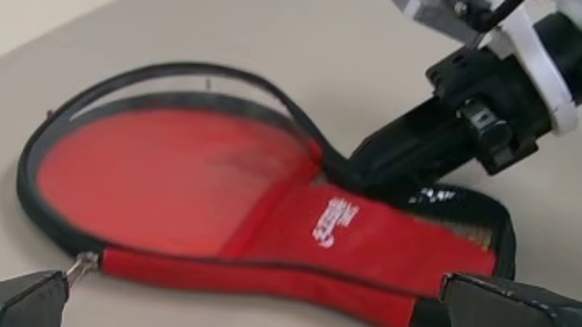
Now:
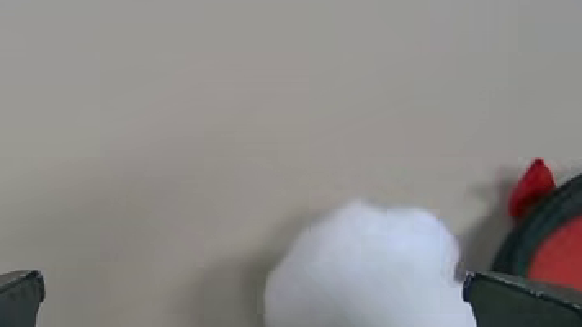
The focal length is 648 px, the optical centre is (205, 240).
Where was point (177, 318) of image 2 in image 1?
out of view
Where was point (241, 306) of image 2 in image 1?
out of view
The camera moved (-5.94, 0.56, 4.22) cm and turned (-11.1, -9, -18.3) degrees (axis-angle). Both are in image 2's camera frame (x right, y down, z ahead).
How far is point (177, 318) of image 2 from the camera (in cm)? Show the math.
In image 1: out of view, so can't triangulate
Depth by eye ≈ 19.0 cm
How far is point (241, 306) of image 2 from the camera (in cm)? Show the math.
In image 1: out of view, so can't triangulate
Depth by eye ≈ 19.6 cm
